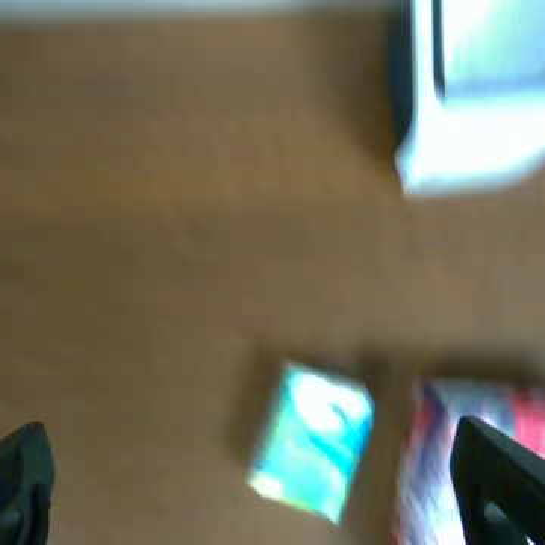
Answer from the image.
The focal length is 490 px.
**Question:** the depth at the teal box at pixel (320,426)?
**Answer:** roughly 277 mm

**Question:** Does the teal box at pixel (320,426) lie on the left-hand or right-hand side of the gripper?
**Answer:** right

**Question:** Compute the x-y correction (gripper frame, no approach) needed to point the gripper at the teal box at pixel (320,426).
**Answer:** right: 36 mm, down: 127 mm

